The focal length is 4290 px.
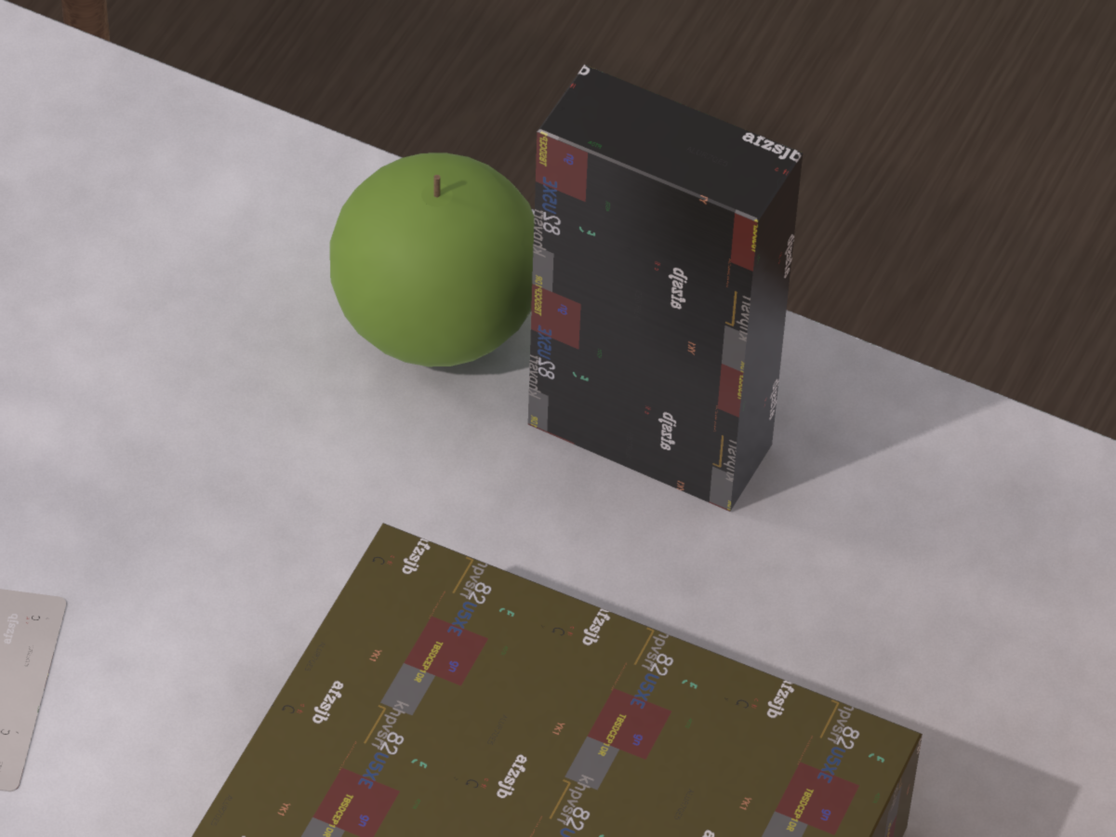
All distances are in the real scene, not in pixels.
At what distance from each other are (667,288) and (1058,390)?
4.267 ft

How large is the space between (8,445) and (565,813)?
297mm

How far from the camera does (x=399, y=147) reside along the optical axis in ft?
9.575

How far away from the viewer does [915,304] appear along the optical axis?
9.334 feet

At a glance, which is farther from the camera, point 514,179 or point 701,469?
point 514,179

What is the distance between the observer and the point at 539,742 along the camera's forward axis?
147.8 cm

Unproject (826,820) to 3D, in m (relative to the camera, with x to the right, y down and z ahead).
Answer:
(0.091, 0.137, 1.461)

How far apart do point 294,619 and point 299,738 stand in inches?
4.43

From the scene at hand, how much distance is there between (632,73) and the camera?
296.5cm

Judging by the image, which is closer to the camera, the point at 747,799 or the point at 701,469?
the point at 747,799

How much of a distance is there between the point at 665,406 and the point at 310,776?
21.5 centimetres

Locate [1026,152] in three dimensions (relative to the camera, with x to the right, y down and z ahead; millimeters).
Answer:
(320, -181, 2929)

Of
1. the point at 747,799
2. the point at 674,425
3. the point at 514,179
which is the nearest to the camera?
the point at 747,799

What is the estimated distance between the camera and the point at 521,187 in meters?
2.899

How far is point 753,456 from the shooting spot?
1616 millimetres

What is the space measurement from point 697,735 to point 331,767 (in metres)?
0.127

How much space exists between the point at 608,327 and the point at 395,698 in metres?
0.172

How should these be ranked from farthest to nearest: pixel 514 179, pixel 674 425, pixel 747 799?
pixel 514 179, pixel 674 425, pixel 747 799

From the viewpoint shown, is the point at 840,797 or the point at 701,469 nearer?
the point at 840,797

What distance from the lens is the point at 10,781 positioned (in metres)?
1.535

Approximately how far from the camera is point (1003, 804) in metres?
1.541

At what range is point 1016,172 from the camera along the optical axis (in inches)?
114.90

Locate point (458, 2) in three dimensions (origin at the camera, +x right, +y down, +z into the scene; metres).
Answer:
(-0.069, -0.291, 3.002)
